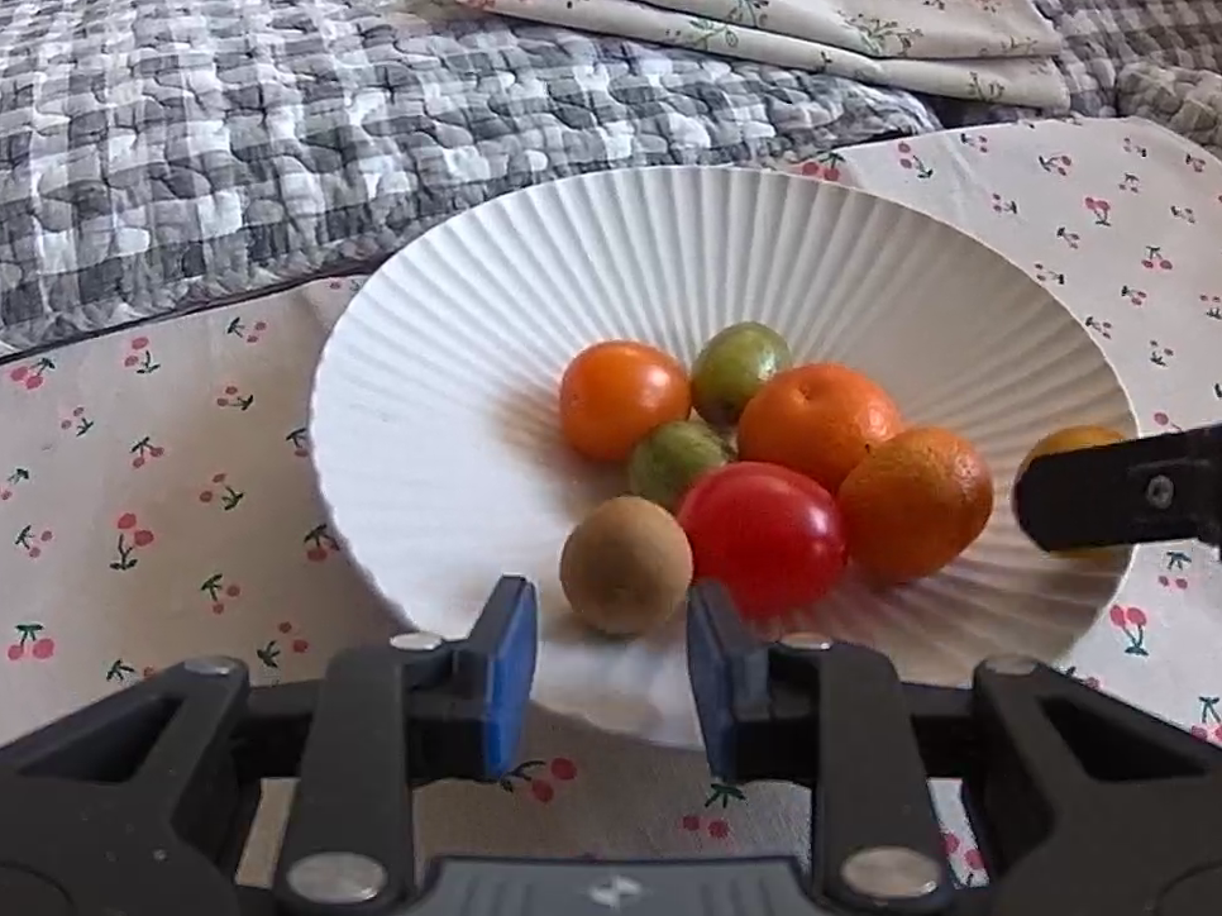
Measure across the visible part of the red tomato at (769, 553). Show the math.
Real size ≈ 3.4 cm
Edges: (742, 462), (787, 611)
Apparent size = √((787 − 742)² + (611 − 462)²) = 156 px
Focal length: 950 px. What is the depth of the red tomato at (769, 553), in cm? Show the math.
Distance from the camera = focal length × real size ÷ apparent size = 950 × 3.4 ÷ 156 = 20.7 cm
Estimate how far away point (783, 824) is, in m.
0.186
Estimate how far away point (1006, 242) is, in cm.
36.2
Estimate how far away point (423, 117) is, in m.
0.349
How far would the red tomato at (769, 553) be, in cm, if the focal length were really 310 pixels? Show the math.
Distance from the camera = focal length × real size ÷ apparent size = 310 × 3.4 ÷ 156 = 6.8 cm
